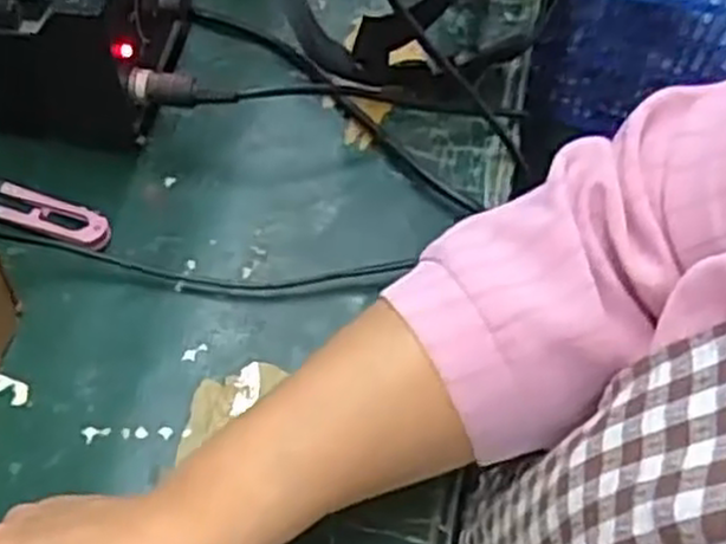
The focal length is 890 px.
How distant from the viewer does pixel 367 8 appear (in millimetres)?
570

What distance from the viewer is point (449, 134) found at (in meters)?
0.52

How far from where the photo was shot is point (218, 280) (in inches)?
17.71

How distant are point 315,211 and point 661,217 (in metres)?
0.20

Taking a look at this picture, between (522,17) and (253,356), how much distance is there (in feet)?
0.92

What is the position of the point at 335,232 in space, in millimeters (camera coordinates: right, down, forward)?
(-16, -19, 475)

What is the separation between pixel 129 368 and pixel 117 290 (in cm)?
4.6

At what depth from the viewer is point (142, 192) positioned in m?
0.48

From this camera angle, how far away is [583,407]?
1.181 ft

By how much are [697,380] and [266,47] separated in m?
0.36

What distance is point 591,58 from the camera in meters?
1.42

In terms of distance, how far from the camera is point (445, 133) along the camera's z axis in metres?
0.52

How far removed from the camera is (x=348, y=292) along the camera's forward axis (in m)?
0.45

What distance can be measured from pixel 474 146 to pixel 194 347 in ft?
0.65

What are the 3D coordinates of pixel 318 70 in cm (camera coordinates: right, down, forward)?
(-2.8, -11.2, 52.6)

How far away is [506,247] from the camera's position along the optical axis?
1.156 feet

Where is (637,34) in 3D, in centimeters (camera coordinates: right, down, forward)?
(37.8, -32.6, 139.6)
